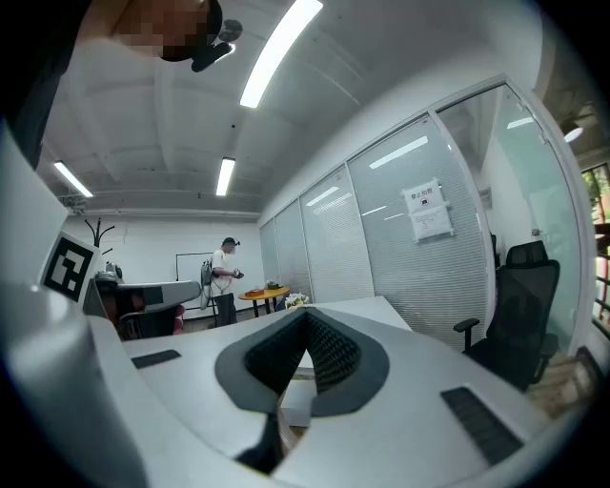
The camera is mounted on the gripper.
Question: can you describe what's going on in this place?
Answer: it looks like an office with a white ceiling, strip lights and a row of glass partitions along the right. someone in a cap and a light top is standing near a yellowish table at the back, and another person is partly visible up close at the top left. a dark gripper fills the bottom middle of the view.

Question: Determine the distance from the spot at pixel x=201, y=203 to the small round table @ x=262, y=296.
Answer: 3.21 metres

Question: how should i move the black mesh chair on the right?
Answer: roll it gently by its backrest

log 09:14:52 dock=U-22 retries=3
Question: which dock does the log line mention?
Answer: dock U-22

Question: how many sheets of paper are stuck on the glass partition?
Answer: there are two, one above the other.

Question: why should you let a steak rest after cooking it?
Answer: resting helps it hold on to its juices when you slice it.

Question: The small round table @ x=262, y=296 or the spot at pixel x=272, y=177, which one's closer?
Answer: the small round table @ x=262, y=296

